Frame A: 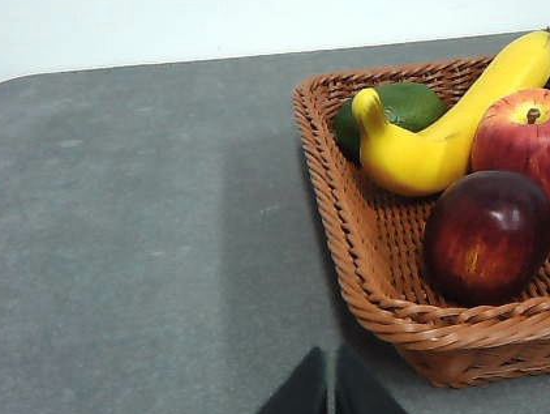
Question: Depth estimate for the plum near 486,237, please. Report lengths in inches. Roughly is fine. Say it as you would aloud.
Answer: Ten inches.

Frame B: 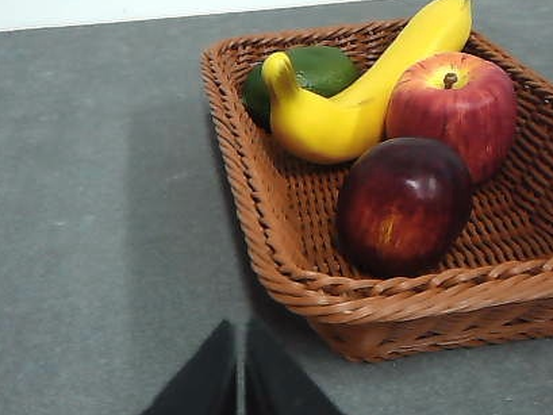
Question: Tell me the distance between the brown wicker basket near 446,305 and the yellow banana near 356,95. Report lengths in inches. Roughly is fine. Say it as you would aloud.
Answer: Seven inches.

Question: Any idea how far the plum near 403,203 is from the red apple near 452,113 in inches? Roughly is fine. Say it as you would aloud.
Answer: Three inches.

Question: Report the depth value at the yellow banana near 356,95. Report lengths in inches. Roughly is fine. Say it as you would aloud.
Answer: Fifteen inches.

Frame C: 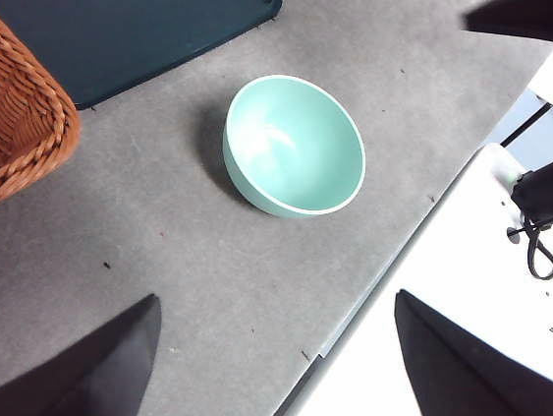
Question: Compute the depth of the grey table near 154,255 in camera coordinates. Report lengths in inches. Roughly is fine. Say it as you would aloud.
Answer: Thirteen inches.

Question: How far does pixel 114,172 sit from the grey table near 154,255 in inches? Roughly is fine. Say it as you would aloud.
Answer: Three inches.

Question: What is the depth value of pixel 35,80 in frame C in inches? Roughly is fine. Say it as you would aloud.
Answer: Ten inches.

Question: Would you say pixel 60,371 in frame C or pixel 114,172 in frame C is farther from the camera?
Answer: Pixel 114,172 in frame C.

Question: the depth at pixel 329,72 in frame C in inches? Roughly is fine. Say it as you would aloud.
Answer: Eighteen inches.

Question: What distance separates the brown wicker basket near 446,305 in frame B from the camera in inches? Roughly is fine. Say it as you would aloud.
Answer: Nine inches.

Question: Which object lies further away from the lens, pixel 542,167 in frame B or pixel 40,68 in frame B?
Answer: Pixel 40,68 in frame B.

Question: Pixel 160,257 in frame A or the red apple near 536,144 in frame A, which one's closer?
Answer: The red apple near 536,144 in frame A.

